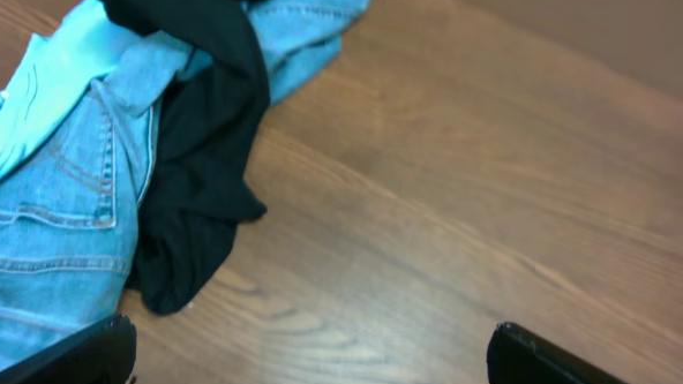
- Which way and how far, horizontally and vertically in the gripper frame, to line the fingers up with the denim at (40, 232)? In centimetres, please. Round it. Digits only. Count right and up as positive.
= -22, -8
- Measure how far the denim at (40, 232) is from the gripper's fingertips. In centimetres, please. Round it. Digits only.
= 29
